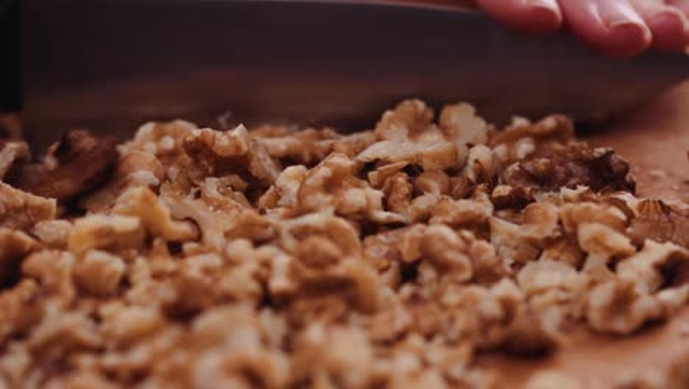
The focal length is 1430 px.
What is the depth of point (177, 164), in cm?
27.7
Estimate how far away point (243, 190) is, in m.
0.267
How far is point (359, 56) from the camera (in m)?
0.305
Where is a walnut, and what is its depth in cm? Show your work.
Position in the image: (571, 171)
Opposite edges: (502, 173), (627, 170)
Size in pixels = sqrt((627 - 502)**2 + (173 - 170)**2) = 125 px
Physical size ~ 2.4 cm
Distance from the camera = focal length * physical size / size in pixels = 1430 * 2.4 / 125 = 27.5 cm
